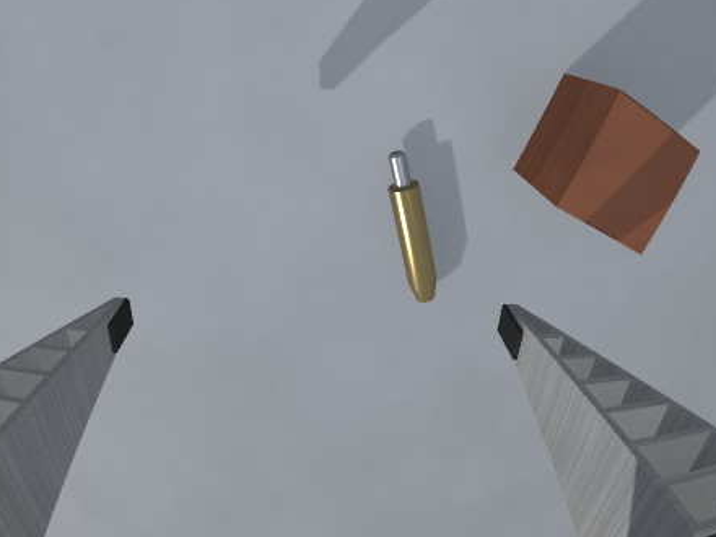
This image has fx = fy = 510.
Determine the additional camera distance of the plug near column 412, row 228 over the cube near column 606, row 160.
Roughly 0.034 meters.
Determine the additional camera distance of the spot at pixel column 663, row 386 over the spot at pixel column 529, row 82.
Roughly 0.069 meters.
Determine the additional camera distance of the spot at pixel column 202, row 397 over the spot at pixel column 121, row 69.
Roughly 0.061 meters.
